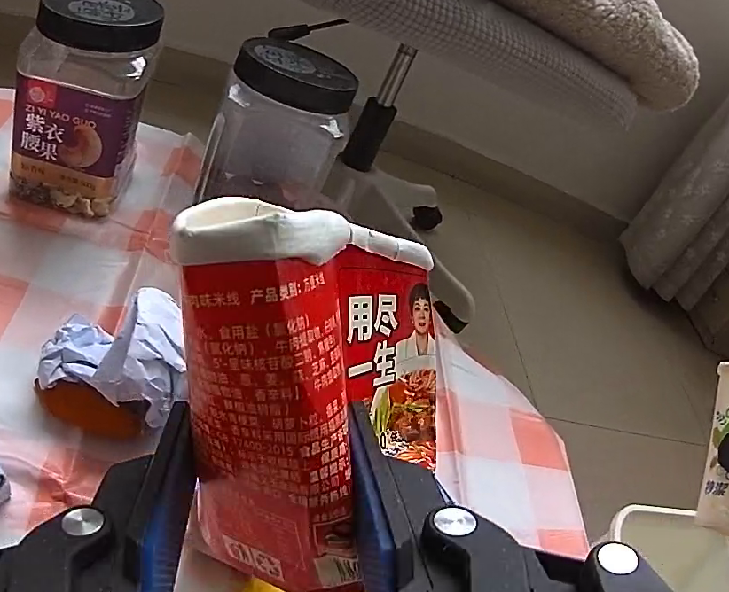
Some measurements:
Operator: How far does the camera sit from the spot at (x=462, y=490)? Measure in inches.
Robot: Approximately 14.3 in.
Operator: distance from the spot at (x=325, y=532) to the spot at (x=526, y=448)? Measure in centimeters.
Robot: Roughly 36.7 cm.
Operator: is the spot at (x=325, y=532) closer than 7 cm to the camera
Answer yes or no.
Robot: No
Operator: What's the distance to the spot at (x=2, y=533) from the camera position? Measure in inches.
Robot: 8.3 in, roughly.
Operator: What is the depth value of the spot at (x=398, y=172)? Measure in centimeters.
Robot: 133.2 cm.
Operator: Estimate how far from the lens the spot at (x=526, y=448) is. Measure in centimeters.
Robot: I'd estimate 42.5 cm.
